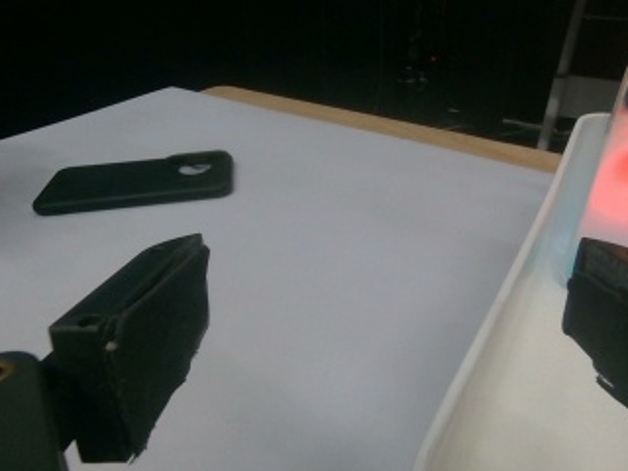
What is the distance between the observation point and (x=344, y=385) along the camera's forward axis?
21.7 centimetres

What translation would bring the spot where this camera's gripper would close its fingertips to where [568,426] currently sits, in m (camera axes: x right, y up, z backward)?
(0.100, -0.081, -0.075)

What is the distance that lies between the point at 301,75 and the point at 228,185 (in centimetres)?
134.1

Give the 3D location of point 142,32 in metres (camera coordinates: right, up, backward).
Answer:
(-0.517, 0.616, -1.322)

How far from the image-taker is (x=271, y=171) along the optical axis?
1.379 feet

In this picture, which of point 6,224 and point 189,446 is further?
point 6,224

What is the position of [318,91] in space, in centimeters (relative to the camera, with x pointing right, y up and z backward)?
(2.2, 55.0, -162.7)

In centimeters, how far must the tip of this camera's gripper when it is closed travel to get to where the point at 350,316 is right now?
15.0

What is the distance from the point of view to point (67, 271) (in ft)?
1.007

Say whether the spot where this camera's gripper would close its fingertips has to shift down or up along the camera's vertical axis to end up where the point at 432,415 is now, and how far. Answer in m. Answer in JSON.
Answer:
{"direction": "down", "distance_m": 0.080}

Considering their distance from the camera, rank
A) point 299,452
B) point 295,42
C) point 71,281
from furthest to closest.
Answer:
point 295,42 > point 71,281 > point 299,452

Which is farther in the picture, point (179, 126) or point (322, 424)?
point (179, 126)

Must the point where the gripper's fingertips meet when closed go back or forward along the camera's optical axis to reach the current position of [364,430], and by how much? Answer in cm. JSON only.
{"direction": "forward", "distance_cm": 8.6}

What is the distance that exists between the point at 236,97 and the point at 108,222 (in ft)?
1.271

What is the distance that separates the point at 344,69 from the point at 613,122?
1.420 meters

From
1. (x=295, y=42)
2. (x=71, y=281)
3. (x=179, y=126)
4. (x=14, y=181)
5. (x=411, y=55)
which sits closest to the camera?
(x=71, y=281)

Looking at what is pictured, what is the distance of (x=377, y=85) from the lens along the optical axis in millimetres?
1543

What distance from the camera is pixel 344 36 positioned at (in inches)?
58.35

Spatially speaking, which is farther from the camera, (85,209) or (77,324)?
(85,209)

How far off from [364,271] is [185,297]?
0.698ft

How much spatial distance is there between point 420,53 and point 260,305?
1.960 metres

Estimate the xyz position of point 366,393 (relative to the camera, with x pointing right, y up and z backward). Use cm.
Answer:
(2.6, -7.9, -21.3)

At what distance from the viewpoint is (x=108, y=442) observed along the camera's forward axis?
0.068 metres

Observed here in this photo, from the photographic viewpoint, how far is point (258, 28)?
1.547 m

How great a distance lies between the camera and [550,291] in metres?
0.256

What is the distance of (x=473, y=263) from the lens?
0.944 feet

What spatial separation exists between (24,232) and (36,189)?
7.9cm
